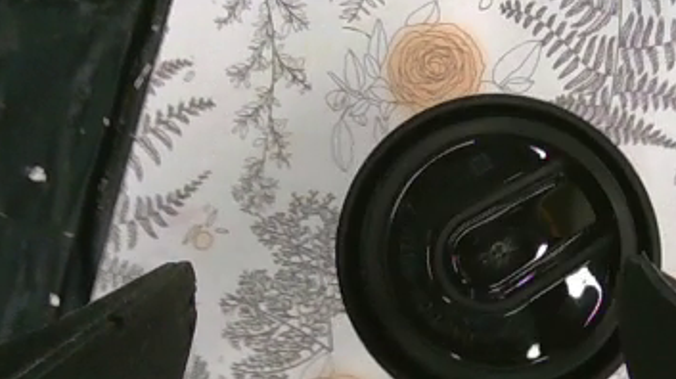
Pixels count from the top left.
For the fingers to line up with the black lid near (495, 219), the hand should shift 0.9 inches right.
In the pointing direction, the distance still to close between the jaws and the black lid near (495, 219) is 1.5 inches.
